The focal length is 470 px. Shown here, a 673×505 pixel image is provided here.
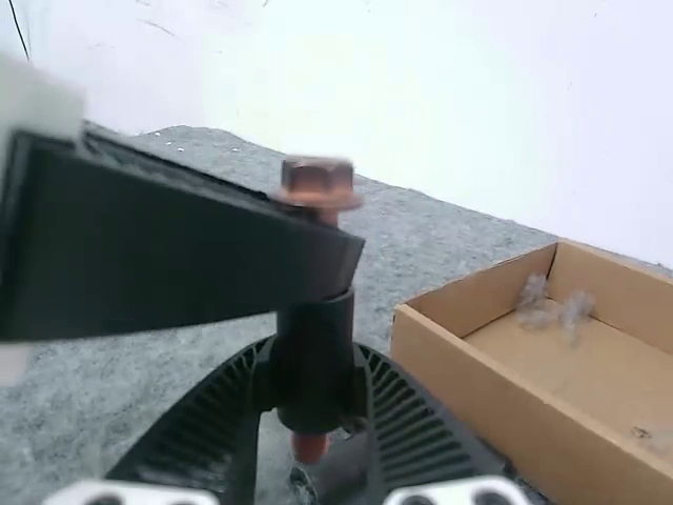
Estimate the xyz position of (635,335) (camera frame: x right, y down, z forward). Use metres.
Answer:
(0.183, 0.052, 0.300)

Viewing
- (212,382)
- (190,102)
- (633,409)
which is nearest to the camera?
(212,382)

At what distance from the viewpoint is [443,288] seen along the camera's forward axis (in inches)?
10.52

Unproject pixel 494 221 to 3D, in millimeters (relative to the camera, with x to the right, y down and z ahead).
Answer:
(154, -33, 491)

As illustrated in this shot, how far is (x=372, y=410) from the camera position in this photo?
0.10 meters

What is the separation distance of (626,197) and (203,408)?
0.44 m

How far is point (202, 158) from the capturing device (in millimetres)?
653

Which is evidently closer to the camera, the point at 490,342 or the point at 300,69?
the point at 490,342

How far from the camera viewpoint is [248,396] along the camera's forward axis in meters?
0.10

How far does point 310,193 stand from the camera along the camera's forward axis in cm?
11.1

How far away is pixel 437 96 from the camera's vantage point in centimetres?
50.1

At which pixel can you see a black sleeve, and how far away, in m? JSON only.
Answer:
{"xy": [314, 352], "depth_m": 0.113}

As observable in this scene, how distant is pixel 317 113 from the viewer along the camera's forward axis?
23.94 inches

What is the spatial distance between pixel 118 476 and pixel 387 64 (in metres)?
0.52

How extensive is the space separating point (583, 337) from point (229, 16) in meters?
0.59

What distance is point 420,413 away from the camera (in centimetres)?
9.7

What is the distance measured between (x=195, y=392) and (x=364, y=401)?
40 mm

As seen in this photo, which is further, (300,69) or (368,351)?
(300,69)
